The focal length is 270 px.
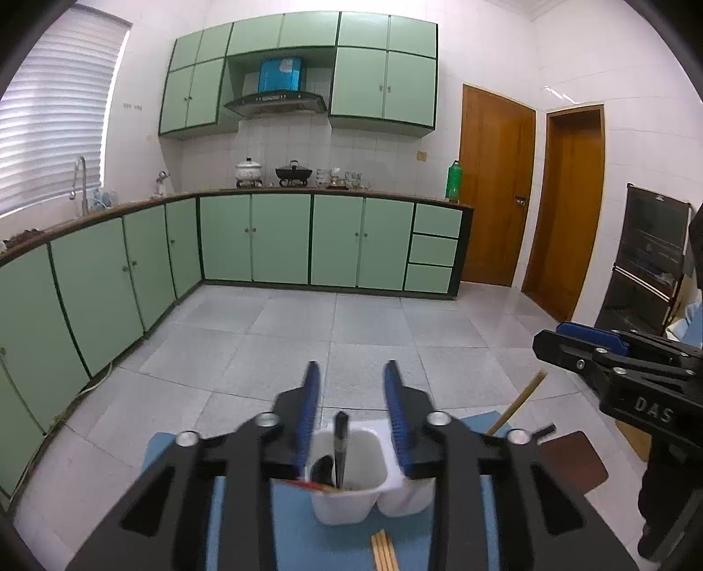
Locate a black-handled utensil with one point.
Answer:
(341, 439)

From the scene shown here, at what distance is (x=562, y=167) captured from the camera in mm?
1802

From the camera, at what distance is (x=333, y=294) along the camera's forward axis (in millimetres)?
2053

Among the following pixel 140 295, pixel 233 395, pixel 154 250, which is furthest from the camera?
pixel 154 250

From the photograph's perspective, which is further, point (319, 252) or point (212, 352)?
point (319, 252)

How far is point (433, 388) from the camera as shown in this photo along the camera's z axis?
118.1 centimetres

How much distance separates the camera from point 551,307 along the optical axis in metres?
2.08

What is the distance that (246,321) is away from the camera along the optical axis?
5.209ft

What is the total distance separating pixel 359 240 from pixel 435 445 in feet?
6.23

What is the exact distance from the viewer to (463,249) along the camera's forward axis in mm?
1919

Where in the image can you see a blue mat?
[291, 529]

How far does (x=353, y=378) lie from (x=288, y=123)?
2134 millimetres

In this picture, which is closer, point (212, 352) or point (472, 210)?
point (212, 352)

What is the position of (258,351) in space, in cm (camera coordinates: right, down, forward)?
(-48.3, 27.8, 133.9)

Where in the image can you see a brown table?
(574, 466)

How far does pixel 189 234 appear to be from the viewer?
1.72 metres

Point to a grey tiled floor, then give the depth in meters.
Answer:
(352, 325), 1.663 meters

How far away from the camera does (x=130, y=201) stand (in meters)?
1.46

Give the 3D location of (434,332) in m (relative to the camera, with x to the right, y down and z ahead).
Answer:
(0.532, 0.217, 1.651)

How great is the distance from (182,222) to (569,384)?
9.047ft

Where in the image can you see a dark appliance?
[646,259]

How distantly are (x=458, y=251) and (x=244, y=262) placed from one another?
1.65 metres

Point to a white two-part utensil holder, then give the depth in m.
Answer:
(352, 505), 0.198 m
